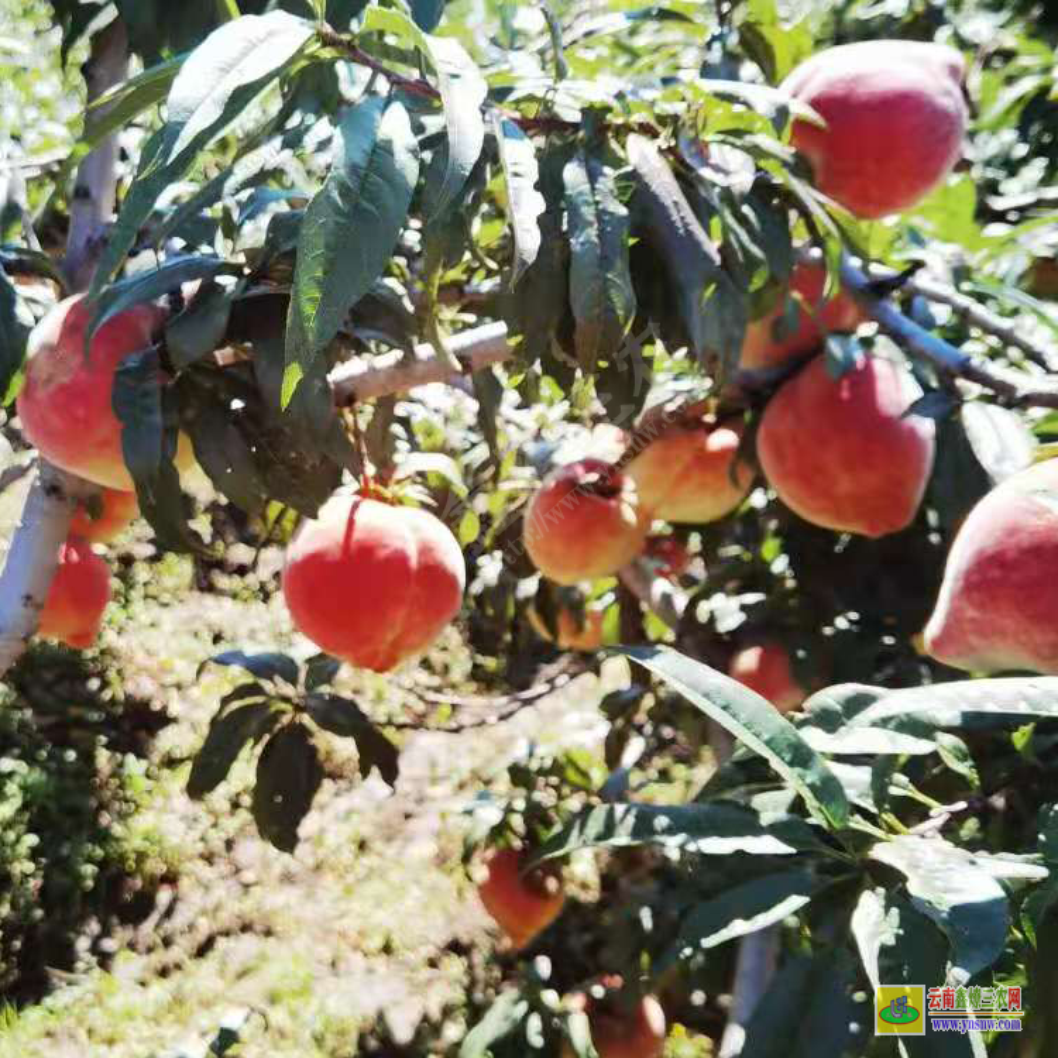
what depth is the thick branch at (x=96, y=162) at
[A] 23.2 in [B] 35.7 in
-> B
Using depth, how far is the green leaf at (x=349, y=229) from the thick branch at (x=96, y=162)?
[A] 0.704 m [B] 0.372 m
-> B
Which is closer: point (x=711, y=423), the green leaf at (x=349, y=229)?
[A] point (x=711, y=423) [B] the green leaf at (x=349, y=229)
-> B
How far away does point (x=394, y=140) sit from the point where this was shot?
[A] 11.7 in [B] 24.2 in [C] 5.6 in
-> B
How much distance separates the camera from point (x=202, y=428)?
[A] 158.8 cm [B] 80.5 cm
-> B
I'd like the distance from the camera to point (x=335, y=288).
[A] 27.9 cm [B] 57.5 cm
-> B
